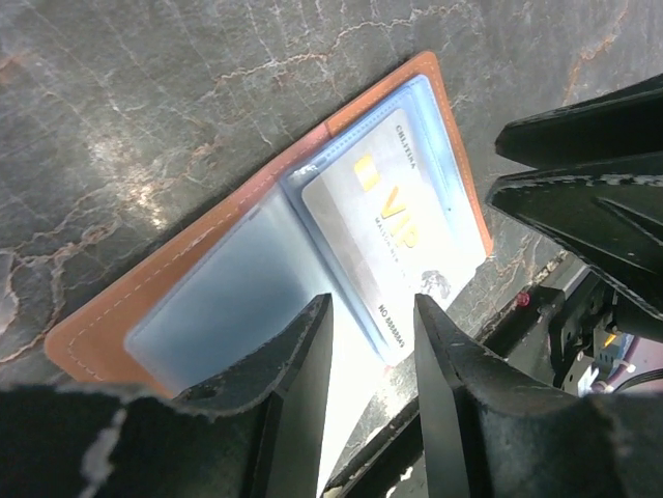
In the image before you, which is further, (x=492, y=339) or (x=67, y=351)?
(x=492, y=339)

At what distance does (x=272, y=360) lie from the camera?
9.2 centimetres

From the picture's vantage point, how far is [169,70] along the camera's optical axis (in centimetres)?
12.2

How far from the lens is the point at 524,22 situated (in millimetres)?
218

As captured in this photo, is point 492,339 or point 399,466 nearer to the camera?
point 399,466

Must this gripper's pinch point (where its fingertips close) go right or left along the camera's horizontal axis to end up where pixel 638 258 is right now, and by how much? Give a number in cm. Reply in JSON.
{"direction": "right", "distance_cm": 9.5}

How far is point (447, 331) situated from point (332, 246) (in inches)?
2.31

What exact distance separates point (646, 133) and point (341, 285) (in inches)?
4.83

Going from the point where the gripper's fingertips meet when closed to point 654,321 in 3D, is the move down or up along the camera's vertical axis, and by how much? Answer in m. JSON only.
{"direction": "down", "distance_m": 0.034}

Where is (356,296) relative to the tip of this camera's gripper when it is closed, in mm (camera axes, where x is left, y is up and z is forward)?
(4, 2, 17)

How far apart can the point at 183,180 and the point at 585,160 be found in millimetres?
145

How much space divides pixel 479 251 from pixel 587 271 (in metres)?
0.164

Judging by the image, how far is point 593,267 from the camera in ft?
0.503

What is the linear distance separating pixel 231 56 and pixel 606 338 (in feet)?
1.191

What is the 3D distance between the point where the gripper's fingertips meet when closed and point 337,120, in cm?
6.4

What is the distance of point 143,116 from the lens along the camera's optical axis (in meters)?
0.120

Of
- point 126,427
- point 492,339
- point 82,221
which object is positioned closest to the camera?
point 126,427

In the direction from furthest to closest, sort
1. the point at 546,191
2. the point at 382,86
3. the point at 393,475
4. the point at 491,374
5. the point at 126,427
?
the point at 393,475 → the point at 382,86 → the point at 546,191 → the point at 491,374 → the point at 126,427

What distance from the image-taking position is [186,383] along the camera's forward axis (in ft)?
0.456

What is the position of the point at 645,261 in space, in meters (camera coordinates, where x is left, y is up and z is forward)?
(-0.112, -0.005, 0.148)

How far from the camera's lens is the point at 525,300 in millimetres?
276

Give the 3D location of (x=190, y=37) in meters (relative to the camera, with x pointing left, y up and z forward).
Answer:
(0.037, 0.056, 0.124)

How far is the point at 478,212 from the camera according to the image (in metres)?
0.214

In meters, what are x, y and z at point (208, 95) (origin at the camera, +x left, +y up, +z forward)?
(0.034, 0.043, 0.129)

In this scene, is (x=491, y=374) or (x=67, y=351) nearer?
(x=491, y=374)

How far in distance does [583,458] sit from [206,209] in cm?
11.9

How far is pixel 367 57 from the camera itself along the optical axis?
0.161m
